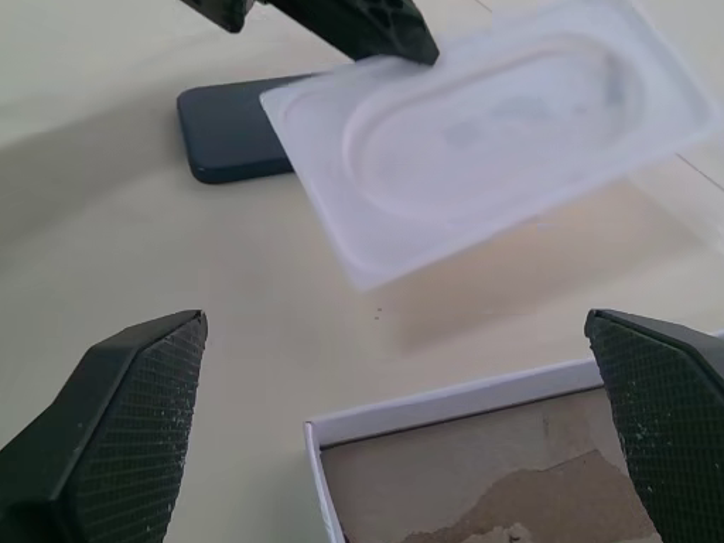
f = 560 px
| sensor-to-thin white insert near x=498, y=129 distance | 22.4 centimetres |
| pixel x=717, y=341 depth from viewpoint | 7.7 centimetres |
| more distant of pixel x=324, y=436 / pixel x=460, y=150 | pixel x=460, y=150 |
| distance camera to pixel x=393, y=376 | 20.9 centimetres |
| depth of pixel x=570, y=61 | 23.4 centimetres |
| point-to-point distance pixel x=393, y=376–the thin white insert near x=498, y=129 | 10.6 centimetres |
| pixel x=491, y=71 range from camera | 23.0 centimetres |
| pixel x=612, y=92 z distance from camera | 23.0 centimetres |
